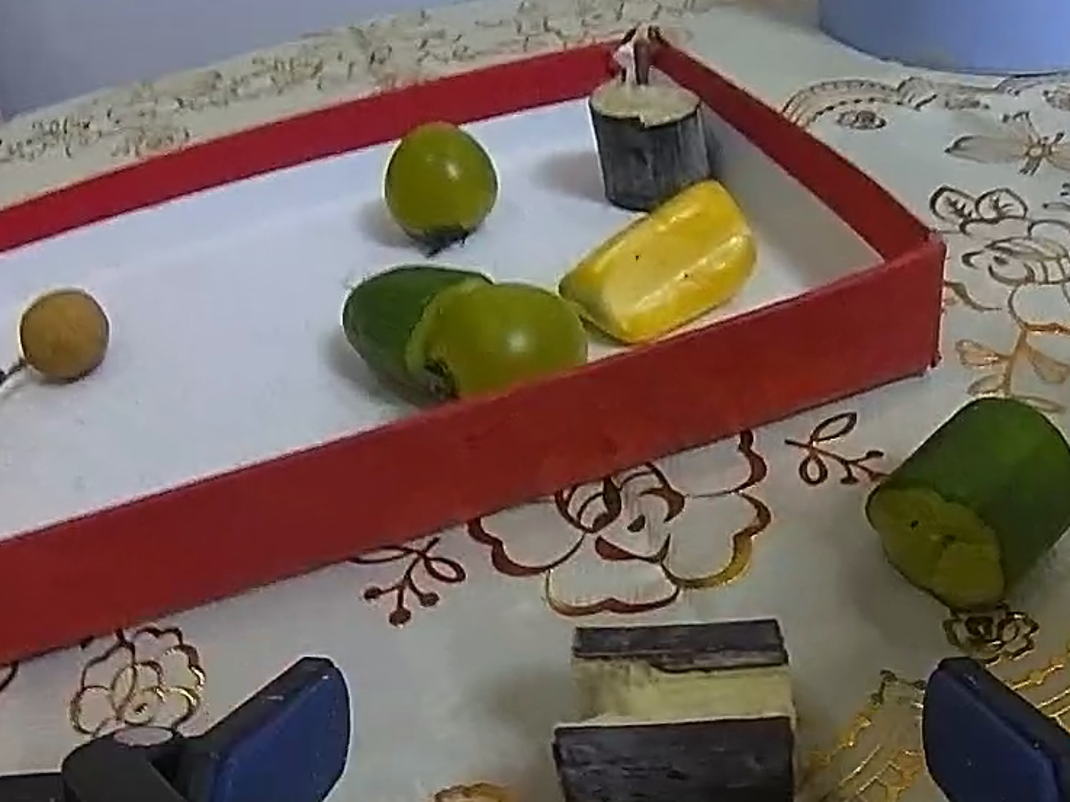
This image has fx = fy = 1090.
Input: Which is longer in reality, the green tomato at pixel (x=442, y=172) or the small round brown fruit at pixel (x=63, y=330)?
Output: The green tomato
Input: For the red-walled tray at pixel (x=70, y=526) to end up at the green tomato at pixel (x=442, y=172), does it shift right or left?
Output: Right
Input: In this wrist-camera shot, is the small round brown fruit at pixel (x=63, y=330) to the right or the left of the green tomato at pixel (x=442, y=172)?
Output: Left
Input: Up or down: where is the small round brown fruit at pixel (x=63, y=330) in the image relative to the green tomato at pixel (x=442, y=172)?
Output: Down
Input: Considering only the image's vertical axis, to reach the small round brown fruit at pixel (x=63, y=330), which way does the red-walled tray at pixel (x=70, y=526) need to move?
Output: Up
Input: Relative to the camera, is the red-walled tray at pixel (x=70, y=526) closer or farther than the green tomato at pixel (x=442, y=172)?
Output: Closer
